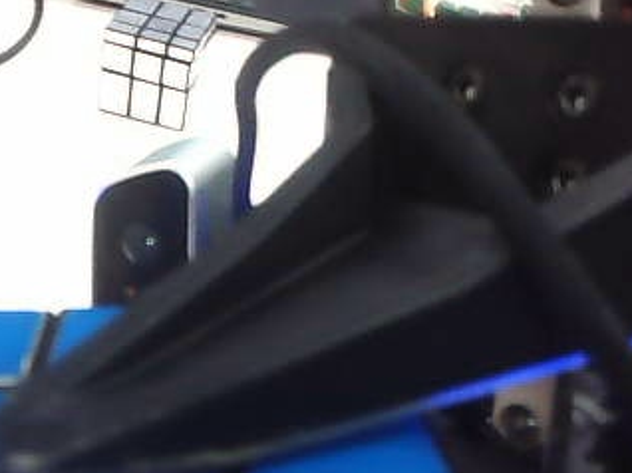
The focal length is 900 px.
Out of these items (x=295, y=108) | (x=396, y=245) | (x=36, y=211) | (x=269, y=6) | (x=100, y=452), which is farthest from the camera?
(x=269, y=6)

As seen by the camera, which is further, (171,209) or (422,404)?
(171,209)

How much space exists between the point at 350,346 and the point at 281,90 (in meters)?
0.554

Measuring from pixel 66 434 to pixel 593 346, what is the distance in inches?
2.03

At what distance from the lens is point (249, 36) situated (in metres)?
0.683

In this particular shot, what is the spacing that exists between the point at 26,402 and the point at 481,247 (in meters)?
0.046

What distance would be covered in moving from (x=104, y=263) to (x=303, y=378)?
0.114 metres

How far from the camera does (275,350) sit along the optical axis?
8.3 cm

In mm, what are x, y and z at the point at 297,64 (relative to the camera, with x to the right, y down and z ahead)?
(-14, -126, 661)

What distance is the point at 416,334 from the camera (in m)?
0.086

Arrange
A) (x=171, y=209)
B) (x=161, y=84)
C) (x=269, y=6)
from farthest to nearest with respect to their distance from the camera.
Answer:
(x=269, y=6)
(x=161, y=84)
(x=171, y=209)

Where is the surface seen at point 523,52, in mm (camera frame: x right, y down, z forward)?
(26, -24, 118)

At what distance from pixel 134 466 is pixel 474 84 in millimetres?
73

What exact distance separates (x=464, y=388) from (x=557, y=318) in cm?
1.2

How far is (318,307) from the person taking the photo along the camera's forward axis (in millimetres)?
92

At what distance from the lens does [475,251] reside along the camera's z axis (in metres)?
0.092

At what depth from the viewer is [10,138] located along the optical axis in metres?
0.514

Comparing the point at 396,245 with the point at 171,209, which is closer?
the point at 396,245

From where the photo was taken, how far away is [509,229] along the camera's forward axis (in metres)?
0.090

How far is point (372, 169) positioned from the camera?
121 millimetres

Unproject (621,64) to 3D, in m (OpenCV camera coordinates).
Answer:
(0.036, -0.020, 0.111)

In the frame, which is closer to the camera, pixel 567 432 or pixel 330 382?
pixel 330 382

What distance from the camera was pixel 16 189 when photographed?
18.78 inches
